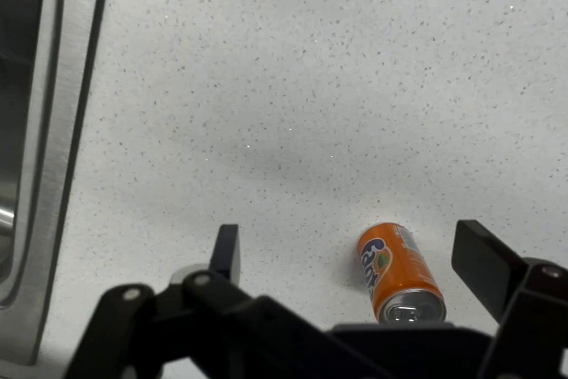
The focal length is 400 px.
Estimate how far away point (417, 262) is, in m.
0.344
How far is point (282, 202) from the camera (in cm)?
39.6
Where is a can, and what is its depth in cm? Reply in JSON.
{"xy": [403, 289], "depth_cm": 31.5}
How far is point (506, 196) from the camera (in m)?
0.385
